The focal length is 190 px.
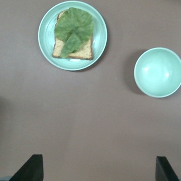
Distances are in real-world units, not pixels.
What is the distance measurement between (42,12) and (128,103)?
37.7cm

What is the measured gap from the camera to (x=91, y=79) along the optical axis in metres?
0.580

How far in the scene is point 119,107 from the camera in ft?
1.872

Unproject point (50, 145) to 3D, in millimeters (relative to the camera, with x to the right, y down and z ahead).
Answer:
(-121, 167, 597)

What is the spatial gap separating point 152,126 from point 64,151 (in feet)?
0.912

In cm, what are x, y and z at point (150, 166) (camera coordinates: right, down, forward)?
(18.2, 23.1, 56.0)

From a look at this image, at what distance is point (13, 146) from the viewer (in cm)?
61.2

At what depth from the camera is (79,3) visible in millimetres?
560

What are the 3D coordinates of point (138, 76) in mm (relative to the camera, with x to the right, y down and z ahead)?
(135, -40, 530)

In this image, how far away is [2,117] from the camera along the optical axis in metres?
0.615

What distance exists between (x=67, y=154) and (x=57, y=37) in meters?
0.349

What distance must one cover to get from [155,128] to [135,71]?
18.6 cm

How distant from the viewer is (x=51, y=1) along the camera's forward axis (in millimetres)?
591

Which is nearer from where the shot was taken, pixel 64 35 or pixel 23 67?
pixel 64 35

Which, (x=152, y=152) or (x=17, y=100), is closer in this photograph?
(x=152, y=152)

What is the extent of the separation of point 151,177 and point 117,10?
1.688 ft

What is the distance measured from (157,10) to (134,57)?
0.156 meters

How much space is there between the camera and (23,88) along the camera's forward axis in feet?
1.987

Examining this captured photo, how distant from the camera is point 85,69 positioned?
582 mm

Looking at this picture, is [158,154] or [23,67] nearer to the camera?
[158,154]

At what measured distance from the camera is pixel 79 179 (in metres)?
0.587
